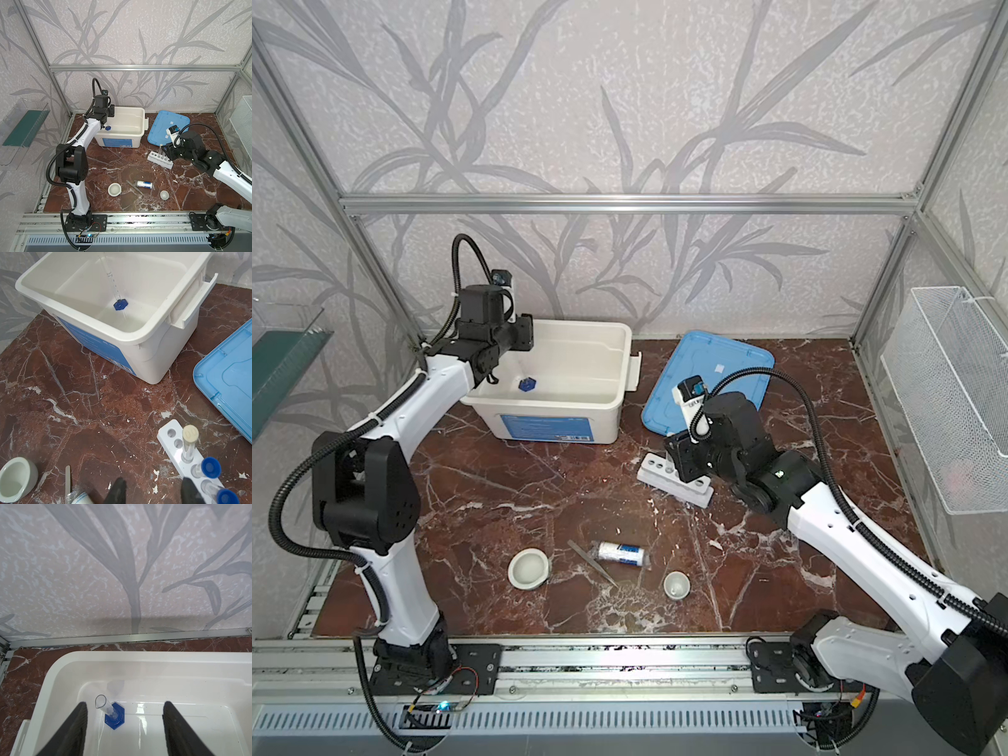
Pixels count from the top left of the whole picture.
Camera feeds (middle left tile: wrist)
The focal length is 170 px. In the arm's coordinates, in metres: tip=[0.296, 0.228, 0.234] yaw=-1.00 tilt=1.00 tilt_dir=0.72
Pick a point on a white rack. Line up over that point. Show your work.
White rack: at (179, 460)
Spot straight below the gripper: (179, 489)
Offset right in the image ≈ 0.006 m
Offset up in the image ≈ 0.034 m
Image right, in the arm's axes = (cos(yaw), sin(yaw)) = (cos(-1.00), sin(-1.00)) = (0.540, -0.841)
Image up, in the arm's axes = (-sin(yaw), cos(yaw)) = (0.841, 0.540)
Move = offset right × image right + offset up × image up = 0.006 × (0.540, -0.841) + 0.034 × (0.841, 0.540) = (0.032, 0.013) m
New position = tip + move = (0.296, 0.228) + (0.032, 0.013) = (0.328, 0.241) m
Distance to move = √(0.032² + 0.013²) = 0.035 m
Lined up before moving (within 0.02 m)? 0.035 ≥ 0.02, so no
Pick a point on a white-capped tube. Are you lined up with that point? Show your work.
White-capped tube: at (190, 436)
Spot straight below the gripper: (179, 489)
Offset right in the image ≈ 0.026 m
Offset up in the image ≈ 0.038 m
Image right, in the arm's axes = (cos(yaw), sin(yaw)) = (cos(-1.00), sin(-1.00)) = (0.540, -0.841)
Image up, in the arm's axes = (-sin(yaw), cos(yaw)) = (0.841, 0.540)
Move = offset right × image right + offset up × image up = 0.026 × (0.540, -0.841) + 0.038 × (0.841, 0.540) = (0.046, -0.001) m
New position = tip + move = (0.296, 0.228) + (0.046, -0.001) = (0.342, 0.227) m
Distance to move = √(0.046² + (-0.001)²) = 0.046 m
Lined up (within 0.02 m)? 0.046 ≥ 0.02, so no
